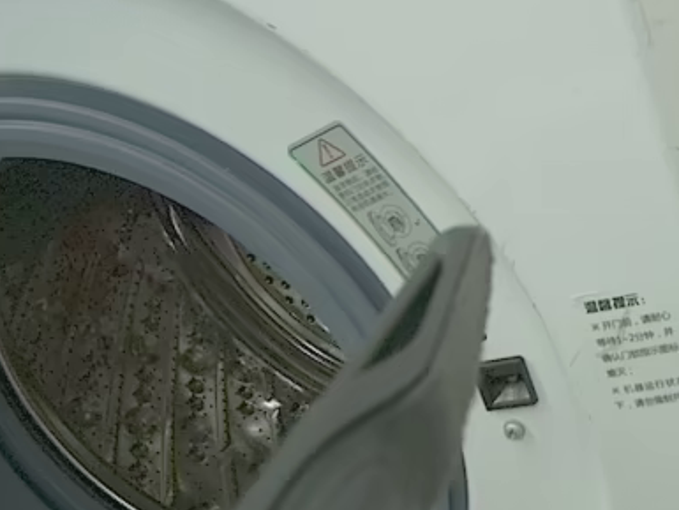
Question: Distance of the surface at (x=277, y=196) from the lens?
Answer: approx. 14.7 inches

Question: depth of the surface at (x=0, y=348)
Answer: approx. 24.7 inches

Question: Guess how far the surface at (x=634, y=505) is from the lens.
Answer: approx. 13.1 inches

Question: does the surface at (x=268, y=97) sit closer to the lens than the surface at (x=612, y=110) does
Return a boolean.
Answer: false

